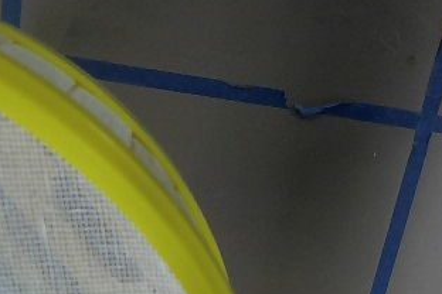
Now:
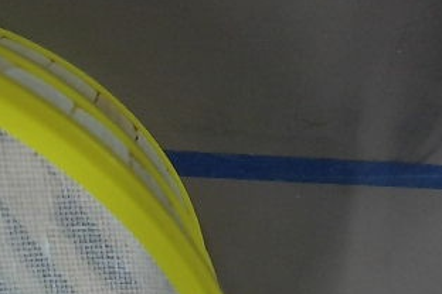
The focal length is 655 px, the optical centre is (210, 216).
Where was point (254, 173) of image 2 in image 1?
out of view
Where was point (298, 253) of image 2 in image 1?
out of view
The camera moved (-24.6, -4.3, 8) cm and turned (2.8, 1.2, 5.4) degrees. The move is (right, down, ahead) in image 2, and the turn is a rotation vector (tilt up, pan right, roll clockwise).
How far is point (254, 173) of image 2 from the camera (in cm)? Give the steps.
Same point in image 1: out of view, so can't triangulate
Depth by eye ≈ 25.5 cm
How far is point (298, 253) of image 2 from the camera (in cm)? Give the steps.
Same point in image 1: out of view, so can't triangulate
Depth by eye ≈ 26.8 cm
